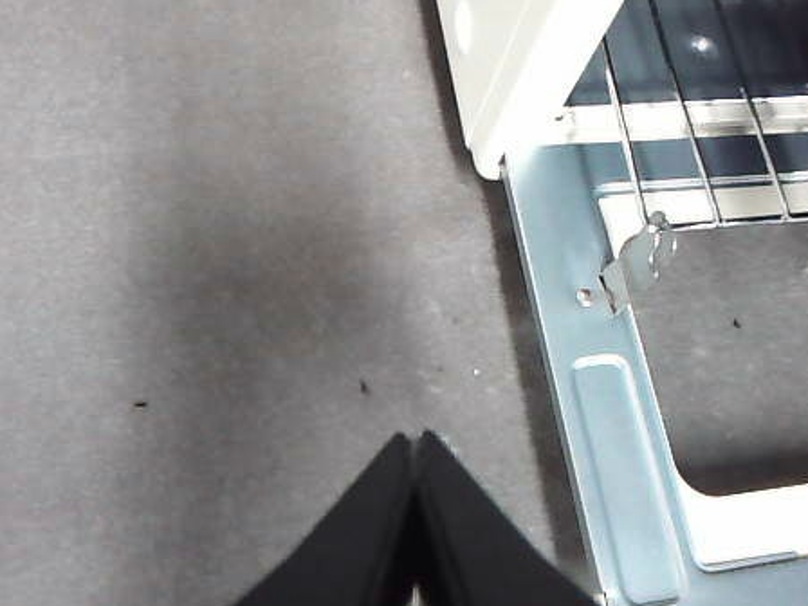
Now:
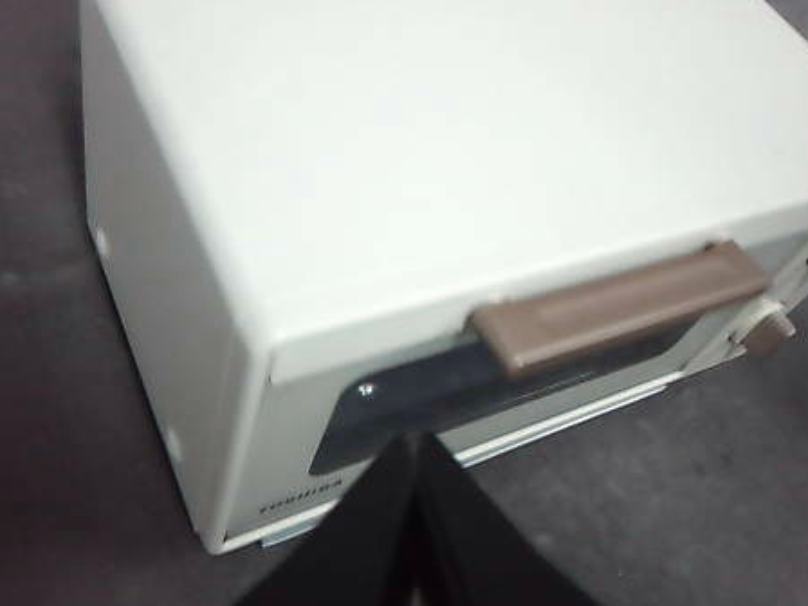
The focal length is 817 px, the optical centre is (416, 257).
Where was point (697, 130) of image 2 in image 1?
out of view
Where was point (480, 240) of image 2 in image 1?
out of view
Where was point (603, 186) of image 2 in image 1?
out of view
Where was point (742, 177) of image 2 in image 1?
out of view
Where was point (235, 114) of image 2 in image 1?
out of view
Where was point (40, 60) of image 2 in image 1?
out of view
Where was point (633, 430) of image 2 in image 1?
out of view
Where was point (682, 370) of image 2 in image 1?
out of view
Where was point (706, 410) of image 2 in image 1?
out of view
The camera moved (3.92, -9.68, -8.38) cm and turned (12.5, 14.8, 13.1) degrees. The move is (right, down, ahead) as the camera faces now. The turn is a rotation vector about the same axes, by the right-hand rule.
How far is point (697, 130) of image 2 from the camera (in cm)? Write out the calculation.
Same point in image 1: out of view, so can't triangulate
Depth by eye ≈ 36.7 cm
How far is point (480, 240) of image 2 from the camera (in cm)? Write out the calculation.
Same point in image 1: out of view, so can't triangulate
Depth by eye ≈ 28.7 cm
